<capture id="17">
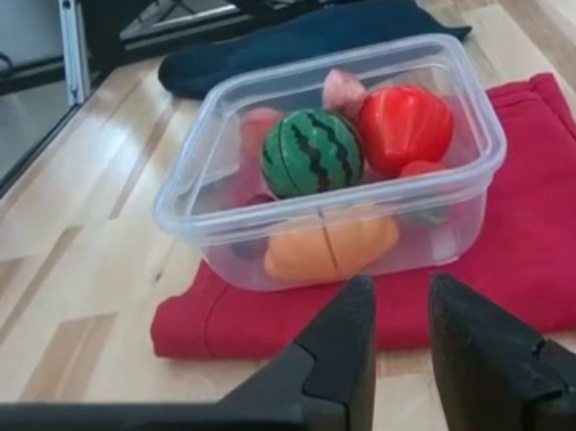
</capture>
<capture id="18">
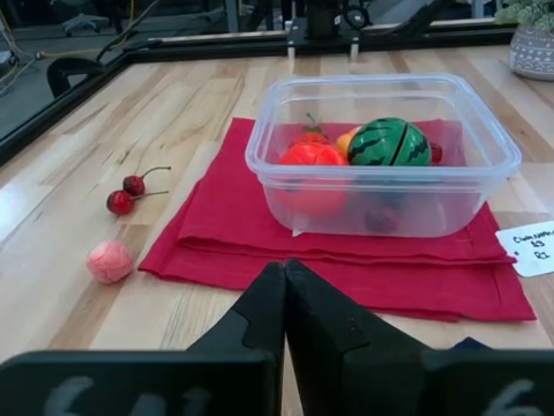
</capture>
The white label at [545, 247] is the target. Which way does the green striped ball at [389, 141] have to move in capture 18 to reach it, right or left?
right
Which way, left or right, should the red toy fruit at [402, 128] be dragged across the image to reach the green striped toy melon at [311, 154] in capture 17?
left
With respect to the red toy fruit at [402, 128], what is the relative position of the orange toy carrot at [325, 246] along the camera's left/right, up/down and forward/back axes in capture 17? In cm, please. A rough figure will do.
4 left, 6 down, 6 back
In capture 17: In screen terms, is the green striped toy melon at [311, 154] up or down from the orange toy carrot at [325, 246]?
up
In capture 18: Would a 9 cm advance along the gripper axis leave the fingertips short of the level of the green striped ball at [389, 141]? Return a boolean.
true
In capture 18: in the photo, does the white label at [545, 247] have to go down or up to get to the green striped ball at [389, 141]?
up
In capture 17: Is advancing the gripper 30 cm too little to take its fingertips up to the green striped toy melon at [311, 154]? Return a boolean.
false
